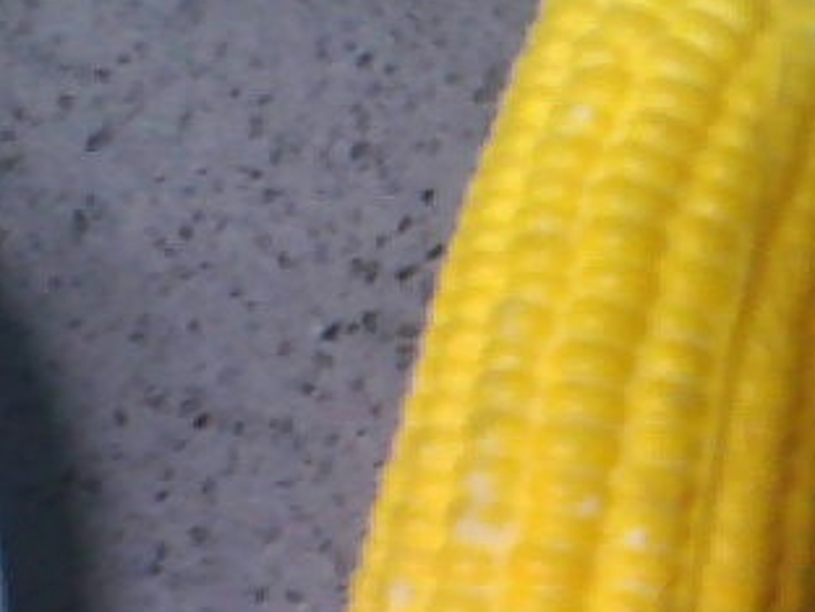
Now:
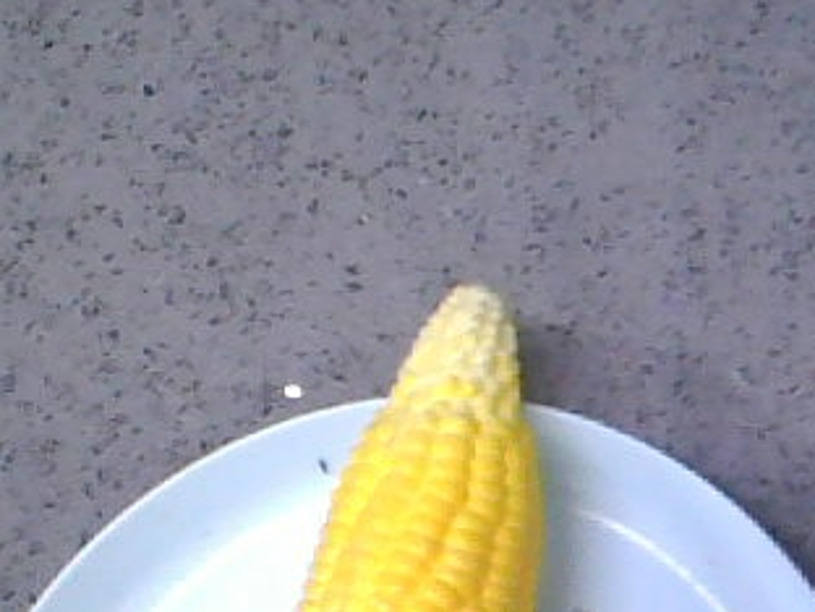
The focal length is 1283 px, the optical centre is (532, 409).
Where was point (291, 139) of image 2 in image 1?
out of view
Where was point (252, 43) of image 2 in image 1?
out of view
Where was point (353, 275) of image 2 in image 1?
out of view
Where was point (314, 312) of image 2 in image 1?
out of view
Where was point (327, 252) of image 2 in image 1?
out of view
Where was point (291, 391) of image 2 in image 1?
out of view
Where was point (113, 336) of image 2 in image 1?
out of view
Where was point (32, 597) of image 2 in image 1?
out of view
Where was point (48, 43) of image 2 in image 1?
out of view
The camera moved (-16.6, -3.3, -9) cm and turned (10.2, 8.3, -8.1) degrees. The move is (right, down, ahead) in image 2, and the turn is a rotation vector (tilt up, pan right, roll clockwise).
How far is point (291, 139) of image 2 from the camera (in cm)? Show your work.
In image 1: out of view, so can't triangulate
Depth ≈ 32.4 cm
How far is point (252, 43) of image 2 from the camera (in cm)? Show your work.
In image 1: out of view, so can't triangulate
Depth ≈ 33.6 cm
